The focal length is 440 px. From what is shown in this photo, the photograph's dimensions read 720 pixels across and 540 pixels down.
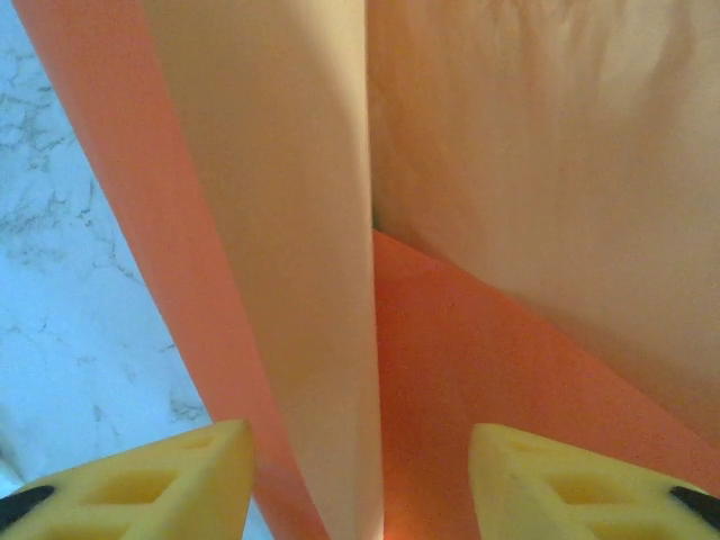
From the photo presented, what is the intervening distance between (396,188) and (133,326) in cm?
18.4

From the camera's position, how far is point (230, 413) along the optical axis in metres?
0.23

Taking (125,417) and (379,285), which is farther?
(125,417)

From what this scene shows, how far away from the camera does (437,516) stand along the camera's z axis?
0.616 feet

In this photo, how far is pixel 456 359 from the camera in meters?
0.17

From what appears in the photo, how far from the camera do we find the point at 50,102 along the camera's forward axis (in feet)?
0.80

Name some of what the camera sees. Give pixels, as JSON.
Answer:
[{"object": "paper", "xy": [305, 259]}]

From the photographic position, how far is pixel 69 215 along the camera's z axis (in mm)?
260

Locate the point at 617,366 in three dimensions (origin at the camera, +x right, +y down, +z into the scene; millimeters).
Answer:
(83, 30, 141)

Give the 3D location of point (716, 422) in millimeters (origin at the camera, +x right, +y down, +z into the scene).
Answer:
(107, 45, 132)

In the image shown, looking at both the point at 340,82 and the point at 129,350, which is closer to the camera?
the point at 340,82

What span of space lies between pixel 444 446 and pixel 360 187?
0.11 meters

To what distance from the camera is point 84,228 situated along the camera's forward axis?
256mm

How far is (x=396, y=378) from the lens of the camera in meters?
0.18

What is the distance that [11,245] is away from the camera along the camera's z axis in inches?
11.74

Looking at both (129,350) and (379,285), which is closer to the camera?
(379,285)

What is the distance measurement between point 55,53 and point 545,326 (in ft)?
0.85

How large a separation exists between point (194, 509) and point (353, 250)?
0.380ft
